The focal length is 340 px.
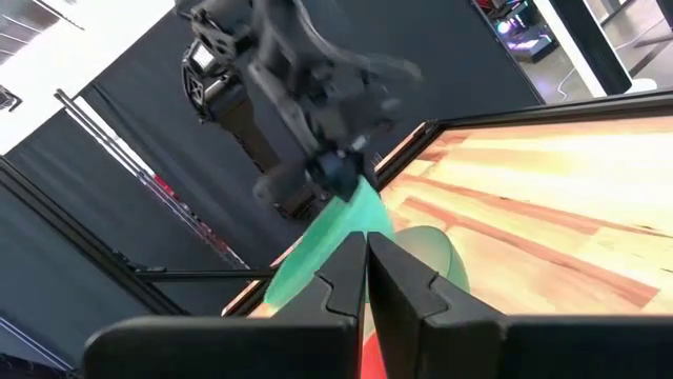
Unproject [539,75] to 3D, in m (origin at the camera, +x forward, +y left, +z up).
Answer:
(2.734, -1.644, 0.916)

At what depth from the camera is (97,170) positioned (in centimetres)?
149.8

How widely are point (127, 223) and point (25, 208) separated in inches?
38.75

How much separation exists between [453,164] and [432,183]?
50 millimetres

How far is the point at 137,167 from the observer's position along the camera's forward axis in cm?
152.8

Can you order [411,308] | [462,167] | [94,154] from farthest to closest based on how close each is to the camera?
1. [94,154]
2. [462,167]
3. [411,308]

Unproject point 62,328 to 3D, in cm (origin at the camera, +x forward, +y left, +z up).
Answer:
(141.3, 113.4, -57.9)

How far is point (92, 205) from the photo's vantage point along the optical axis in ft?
4.97

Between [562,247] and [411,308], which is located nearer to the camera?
[411,308]

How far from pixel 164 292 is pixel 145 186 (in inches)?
37.85

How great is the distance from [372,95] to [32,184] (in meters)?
0.71

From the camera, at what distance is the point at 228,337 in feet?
0.11

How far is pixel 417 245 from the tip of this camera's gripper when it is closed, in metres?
0.24

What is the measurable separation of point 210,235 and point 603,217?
1576mm

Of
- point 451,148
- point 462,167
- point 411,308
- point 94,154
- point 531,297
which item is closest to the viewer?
point 411,308

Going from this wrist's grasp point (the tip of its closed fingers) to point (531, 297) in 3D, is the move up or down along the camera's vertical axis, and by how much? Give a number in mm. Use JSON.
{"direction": "down", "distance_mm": 75}

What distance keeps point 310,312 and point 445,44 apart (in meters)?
1.78

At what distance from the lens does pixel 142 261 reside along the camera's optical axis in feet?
5.21

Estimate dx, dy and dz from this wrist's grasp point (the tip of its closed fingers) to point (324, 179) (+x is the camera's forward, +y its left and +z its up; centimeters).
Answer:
(22.7, 2.1, 2.8)

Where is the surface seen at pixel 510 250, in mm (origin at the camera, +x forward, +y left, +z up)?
(353, -181, -62)

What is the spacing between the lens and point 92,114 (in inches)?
58.00

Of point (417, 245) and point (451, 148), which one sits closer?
point (417, 245)

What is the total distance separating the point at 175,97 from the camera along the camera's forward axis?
150.6 cm

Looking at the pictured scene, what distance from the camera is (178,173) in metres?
1.56

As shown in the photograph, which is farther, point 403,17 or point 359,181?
point 403,17

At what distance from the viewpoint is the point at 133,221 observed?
1.55 metres

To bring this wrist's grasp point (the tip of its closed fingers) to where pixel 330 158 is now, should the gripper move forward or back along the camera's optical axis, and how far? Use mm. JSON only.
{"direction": "forward", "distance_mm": 220}
